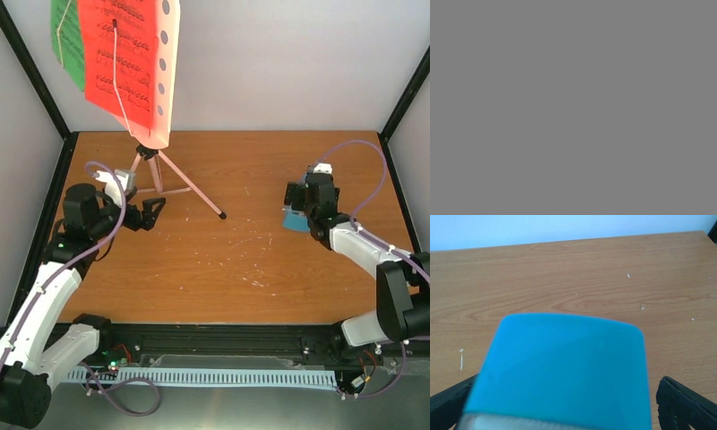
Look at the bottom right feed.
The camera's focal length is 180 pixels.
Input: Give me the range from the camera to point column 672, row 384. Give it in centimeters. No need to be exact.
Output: Somewhere near 9 cm.
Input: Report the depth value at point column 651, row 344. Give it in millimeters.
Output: It's about 253 mm away.
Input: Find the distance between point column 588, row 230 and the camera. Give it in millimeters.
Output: Looks like 394 mm.
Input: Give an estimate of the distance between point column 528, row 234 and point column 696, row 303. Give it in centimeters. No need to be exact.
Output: roughly 36 cm
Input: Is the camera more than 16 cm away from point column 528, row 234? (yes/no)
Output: Yes
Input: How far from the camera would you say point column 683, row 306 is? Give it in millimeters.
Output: About 288 mm from the camera.
